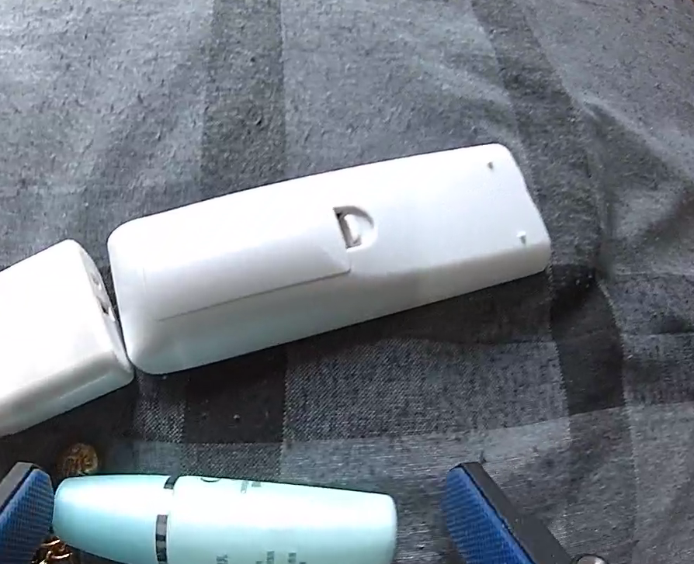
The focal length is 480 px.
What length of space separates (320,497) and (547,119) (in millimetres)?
164

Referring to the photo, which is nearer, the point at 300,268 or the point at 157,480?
the point at 157,480

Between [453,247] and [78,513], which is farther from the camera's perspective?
[453,247]

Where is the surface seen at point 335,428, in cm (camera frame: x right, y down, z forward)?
(-0.2, 4.0, 12.7)

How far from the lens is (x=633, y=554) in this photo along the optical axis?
125mm

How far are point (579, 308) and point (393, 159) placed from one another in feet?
0.27

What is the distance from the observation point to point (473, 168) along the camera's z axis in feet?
0.49

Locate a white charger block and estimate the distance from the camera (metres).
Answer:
(30, 339), 0.103 metres

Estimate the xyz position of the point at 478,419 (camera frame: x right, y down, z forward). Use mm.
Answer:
(40, 39, 134)

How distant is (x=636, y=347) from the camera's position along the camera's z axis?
15.1cm

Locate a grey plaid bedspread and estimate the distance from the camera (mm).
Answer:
[336, 48], 172 mm

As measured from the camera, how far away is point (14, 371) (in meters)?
0.10

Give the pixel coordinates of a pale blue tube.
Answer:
(228, 533)

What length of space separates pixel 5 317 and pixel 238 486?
0.08 m

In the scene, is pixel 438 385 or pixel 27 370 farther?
pixel 438 385

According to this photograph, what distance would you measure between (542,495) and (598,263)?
0.274ft

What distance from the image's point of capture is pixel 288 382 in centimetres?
12.9

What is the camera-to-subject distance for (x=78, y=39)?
157 mm

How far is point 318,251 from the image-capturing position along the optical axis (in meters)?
0.13

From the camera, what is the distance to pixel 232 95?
15.7 cm

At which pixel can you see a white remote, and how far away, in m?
[320, 257], 0.127 m
